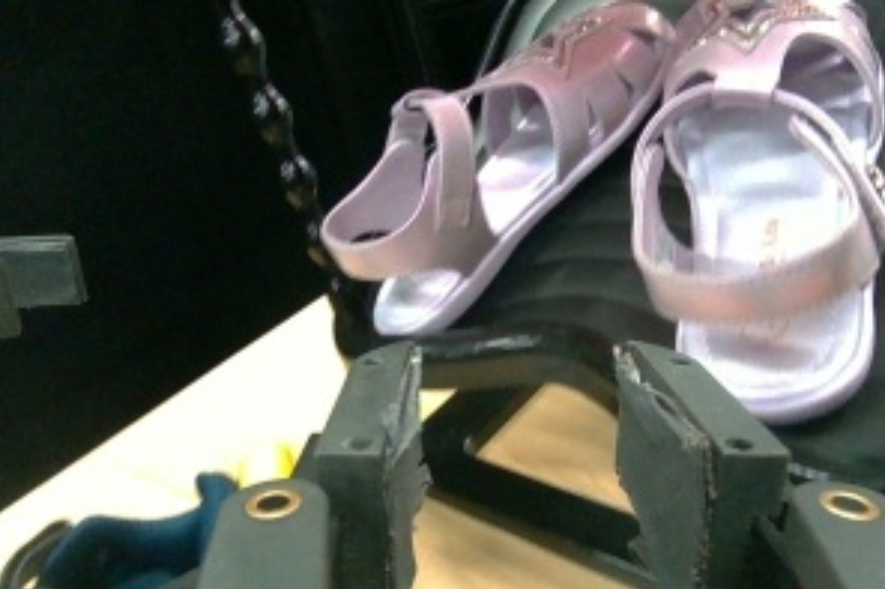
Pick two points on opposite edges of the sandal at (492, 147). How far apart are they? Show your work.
Actual size: about 6.7 cm
Edges: (431, 90), (553, 204)
Apparent size = sqrt((553 - 431)^2 + (204 - 90)^2) = 167 px
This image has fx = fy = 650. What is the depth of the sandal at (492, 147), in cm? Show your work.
Depth = focal length * actual size / apparent size = 650 * 6.7 / 167 = 26.1 cm
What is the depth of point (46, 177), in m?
0.98
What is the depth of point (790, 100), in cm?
17.2
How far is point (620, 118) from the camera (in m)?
0.26
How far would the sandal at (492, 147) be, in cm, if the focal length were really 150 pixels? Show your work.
Depth = focal length * actual size / apparent size = 150 * 6.7 / 167 = 6.0 cm
